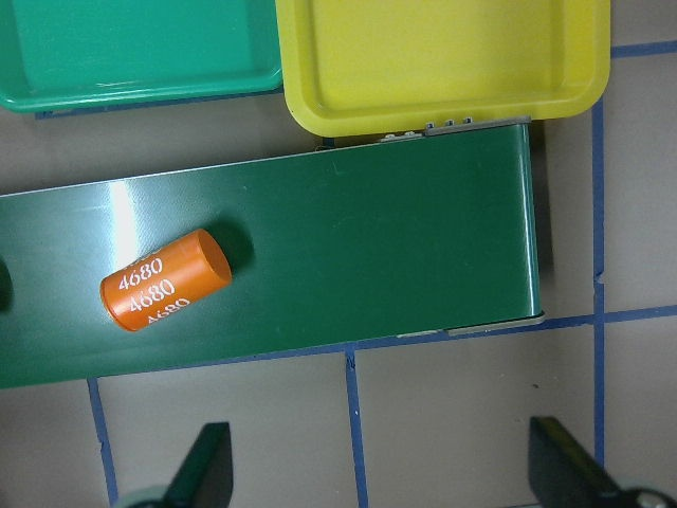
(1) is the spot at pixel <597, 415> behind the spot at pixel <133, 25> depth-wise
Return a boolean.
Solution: true
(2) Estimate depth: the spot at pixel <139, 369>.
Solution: About 0.395 m from the camera.
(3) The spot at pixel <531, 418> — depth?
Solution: Close to 0.486 m.
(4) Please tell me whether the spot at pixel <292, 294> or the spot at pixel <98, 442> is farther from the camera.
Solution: The spot at pixel <98, 442> is further.
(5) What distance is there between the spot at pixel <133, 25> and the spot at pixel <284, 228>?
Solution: About 0.218 m, straight-line.
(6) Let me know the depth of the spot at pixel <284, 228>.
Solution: 0.377 m from the camera.
